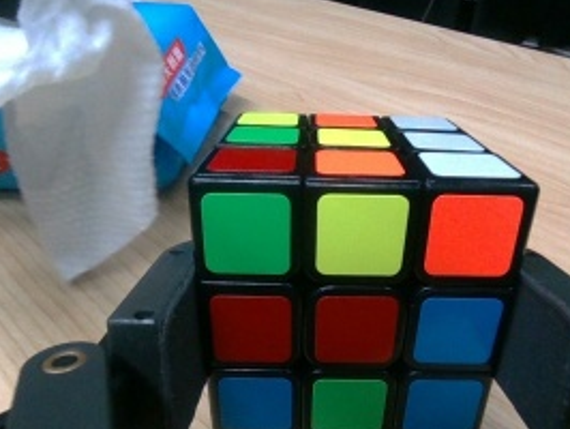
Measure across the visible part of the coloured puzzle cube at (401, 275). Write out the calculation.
True size ≈ 5.1 cm
Edges: (199, 272), (516, 277)
Size in pixels = √((516 − 199)² + (277 − 272)²) = 317 px
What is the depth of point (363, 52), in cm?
38.3
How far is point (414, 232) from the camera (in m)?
0.070
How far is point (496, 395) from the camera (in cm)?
15.6
